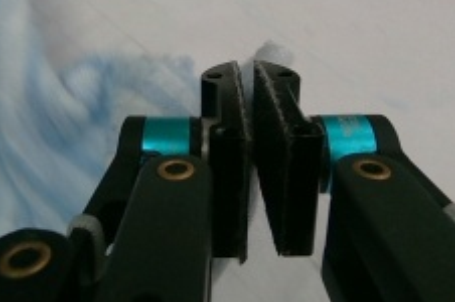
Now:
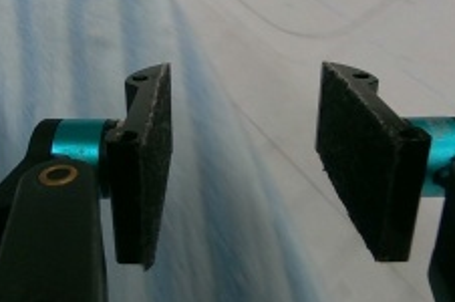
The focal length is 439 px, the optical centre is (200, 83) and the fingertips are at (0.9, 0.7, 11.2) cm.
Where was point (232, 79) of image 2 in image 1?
[126, 21]
